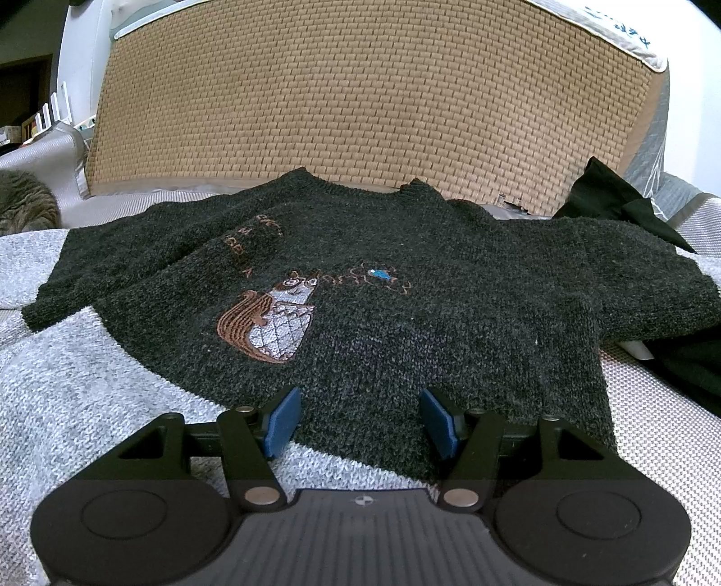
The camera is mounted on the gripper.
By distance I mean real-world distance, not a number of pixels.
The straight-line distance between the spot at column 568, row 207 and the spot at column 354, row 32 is 42.5 cm.
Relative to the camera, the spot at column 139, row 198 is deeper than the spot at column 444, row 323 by 33.5 cm.
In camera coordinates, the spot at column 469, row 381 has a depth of 15.7 cm.
